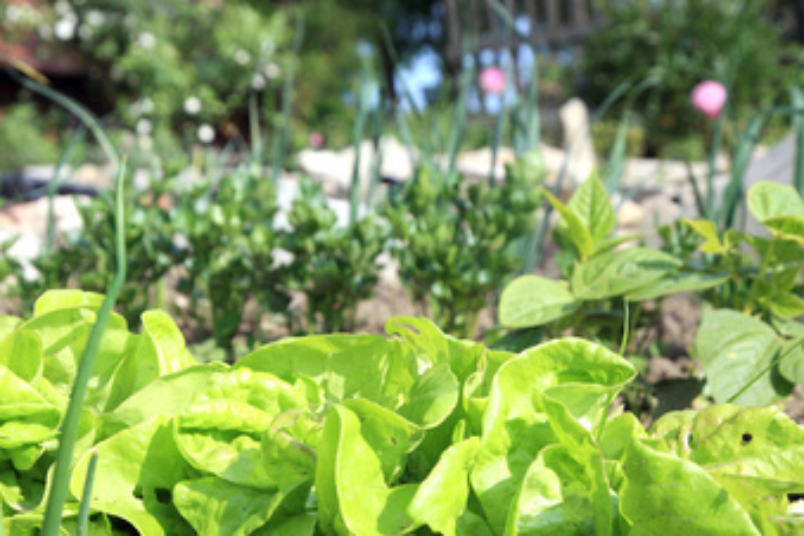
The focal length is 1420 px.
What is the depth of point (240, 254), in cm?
123.0
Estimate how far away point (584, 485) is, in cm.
81.7
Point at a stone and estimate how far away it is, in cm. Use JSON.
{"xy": [577, 141], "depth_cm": 317.5}
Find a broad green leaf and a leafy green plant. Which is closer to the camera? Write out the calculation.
Broad green leaf: at (375, 527), depth ≈ 79.8 cm
Leafy green plant: at (598, 271), depth ≈ 105.6 cm
Depths: 79.8 < 105.6
Closer to the camera: broad green leaf
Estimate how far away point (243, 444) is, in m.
0.834
